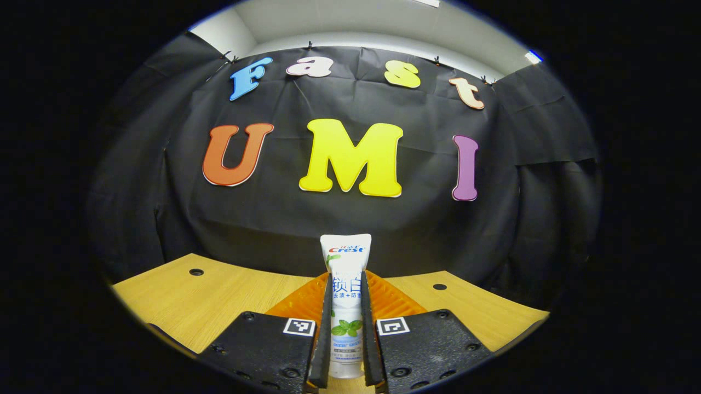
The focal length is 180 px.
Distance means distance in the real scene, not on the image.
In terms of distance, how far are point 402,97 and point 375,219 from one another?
0.594 m

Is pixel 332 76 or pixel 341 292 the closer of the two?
pixel 341 292

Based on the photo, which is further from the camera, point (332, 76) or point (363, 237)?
point (332, 76)

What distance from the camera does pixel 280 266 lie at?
0.489 metres

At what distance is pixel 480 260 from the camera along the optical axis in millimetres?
591

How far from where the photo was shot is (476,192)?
0.594m

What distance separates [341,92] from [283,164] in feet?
1.348

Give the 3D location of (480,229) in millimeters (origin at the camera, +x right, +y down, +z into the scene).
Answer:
(585, 138, 607)

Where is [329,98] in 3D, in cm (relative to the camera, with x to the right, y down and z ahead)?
(-7.2, -45.8, 56.6)

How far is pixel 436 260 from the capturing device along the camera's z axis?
0.579 meters

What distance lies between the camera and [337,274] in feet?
0.429

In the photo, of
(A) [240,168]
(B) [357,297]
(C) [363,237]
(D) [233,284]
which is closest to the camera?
(B) [357,297]

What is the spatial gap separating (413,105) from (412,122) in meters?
0.118

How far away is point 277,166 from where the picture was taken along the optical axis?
0.517 metres

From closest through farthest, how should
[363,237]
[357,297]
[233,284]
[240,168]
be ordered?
[357,297] < [363,237] < [233,284] < [240,168]

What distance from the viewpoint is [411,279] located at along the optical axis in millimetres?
523

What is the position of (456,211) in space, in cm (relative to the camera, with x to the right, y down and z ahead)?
(41.5, 4.1, 57.8)

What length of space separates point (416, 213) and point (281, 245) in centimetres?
44.5

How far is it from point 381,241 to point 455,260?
1.296 ft

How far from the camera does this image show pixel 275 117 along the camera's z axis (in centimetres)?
54.0

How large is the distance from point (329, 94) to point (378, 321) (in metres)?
0.748

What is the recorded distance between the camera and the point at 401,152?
0.568 m

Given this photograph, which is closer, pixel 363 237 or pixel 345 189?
pixel 363 237
